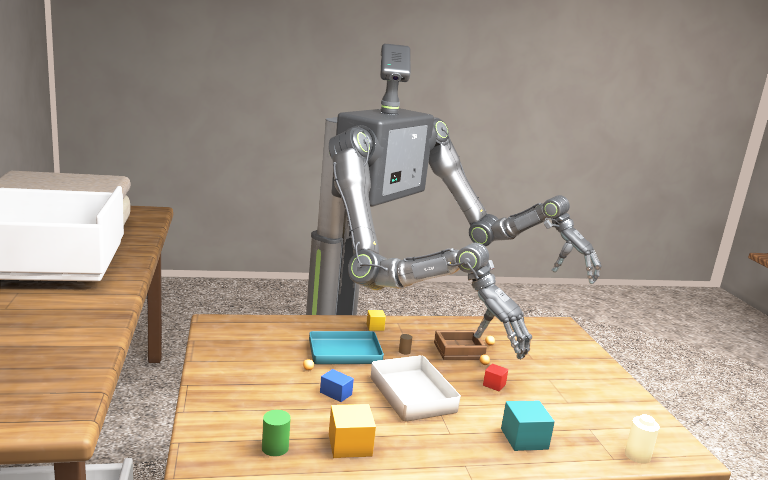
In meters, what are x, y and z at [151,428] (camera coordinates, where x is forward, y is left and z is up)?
(2.799, 0.981, -0.795)

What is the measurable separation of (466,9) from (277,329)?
294.7cm

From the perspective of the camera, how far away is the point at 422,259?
1.833 meters

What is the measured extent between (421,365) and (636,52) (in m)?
3.554

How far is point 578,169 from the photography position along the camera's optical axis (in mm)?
4773

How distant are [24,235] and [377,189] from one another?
1124 millimetres

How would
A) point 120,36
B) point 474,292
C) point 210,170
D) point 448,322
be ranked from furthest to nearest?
point 474,292 > point 210,170 > point 120,36 > point 448,322

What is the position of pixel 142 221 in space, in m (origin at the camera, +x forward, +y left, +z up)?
(2.921, 1.064, 0.081)

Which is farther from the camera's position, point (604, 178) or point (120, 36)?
point (604, 178)

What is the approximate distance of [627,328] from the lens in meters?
4.280

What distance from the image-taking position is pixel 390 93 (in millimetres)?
2279

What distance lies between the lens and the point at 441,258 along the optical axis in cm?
179.6

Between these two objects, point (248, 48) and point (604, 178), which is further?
point (604, 178)

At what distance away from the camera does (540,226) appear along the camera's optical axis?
486.7 centimetres

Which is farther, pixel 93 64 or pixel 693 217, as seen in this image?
pixel 693 217

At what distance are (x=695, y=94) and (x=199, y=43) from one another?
343.4cm

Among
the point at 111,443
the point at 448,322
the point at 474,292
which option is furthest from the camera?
the point at 474,292

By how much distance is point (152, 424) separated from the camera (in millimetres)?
2825

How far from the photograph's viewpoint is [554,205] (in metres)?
2.320

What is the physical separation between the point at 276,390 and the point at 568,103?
3.535m

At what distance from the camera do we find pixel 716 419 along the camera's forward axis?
131.03 inches

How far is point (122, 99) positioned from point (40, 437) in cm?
297.8

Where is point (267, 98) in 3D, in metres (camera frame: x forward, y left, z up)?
(4.188, 0.736, 0.893)
